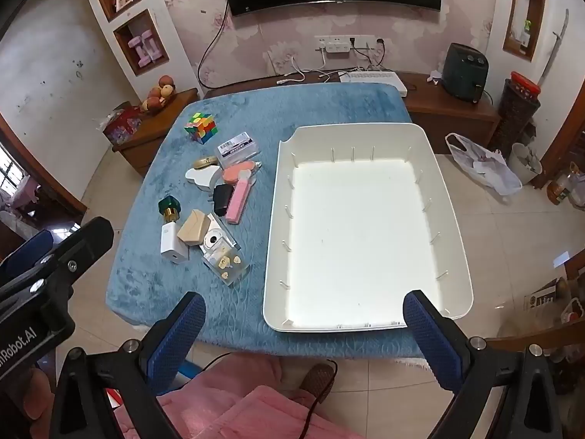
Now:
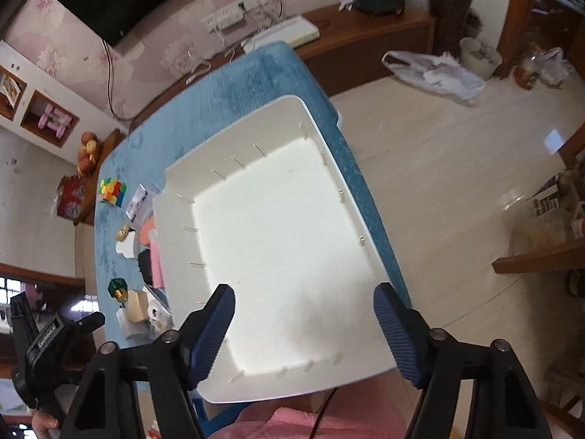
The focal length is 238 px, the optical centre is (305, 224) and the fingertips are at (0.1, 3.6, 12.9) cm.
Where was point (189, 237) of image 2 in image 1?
[287, 190]
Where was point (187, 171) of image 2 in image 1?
[310, 138]
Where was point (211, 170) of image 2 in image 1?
[331, 148]
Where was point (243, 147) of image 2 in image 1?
[362, 143]
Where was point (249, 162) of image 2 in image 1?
[358, 158]
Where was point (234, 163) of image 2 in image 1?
[348, 152]
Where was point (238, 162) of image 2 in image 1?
[352, 154]
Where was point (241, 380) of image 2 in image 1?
[291, 327]
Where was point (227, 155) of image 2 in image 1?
[348, 143]
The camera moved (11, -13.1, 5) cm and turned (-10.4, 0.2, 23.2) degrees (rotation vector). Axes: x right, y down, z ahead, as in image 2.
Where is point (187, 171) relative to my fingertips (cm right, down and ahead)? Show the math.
Same point in image 1: (310, 138)
Lens distortion: large, but it mostly cancels out here
With the camera's turn undone = (310, 138) rotated by (10.4, -0.2, -23.2) degrees = (263, 92)
Disparity in y = 92 - 171 = -79 px
Pixels from centre = 92 - 224 = -132 px
Depth = (focal length * move down - pixels from centre * move ahead) / disparity = (238 * (-13.1) - (-132) * 5) / (-79) = (-3117.8 - (-660)) / (-79) = -2457.8 / (-79) = 31.1 cm
Right of the camera ~ -17.2 cm
Down from the camera ~ -7.8 cm
Offset = (right, down, depth) - fingertips = (-17.2, -7.8, 31.1) - (0.1, 3.6, 12.9) = (-17.3, -11.4, 18.2) cm
Between the fingers? no
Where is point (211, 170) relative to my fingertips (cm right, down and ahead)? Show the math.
Same point in image 1: (331, 148)
Lens distortion: too large to triangulate
Depth by eye ~ 32.3 cm
Right of the camera ~ -13.7 cm
Down from the camera ~ -7.9 cm
Offset = (right, down, depth) - fingertips = (-13.7, -7.9, 32.3) - (0.1, 3.6, 12.9) = (-13.8, -11.5, 19.4) cm
Between the fingers? no
